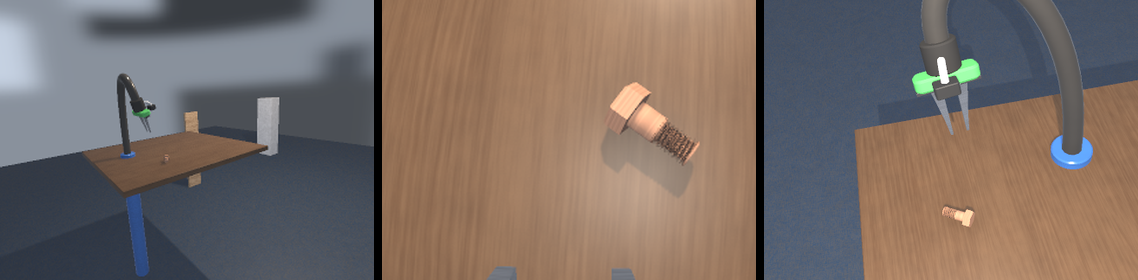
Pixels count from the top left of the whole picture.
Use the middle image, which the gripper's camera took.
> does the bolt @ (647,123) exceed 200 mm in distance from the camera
Yes
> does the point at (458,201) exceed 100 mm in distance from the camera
Yes
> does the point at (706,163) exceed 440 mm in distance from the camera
No
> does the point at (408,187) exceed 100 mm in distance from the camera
Yes
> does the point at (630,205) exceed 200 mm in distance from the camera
Yes
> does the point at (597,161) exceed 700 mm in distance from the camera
No
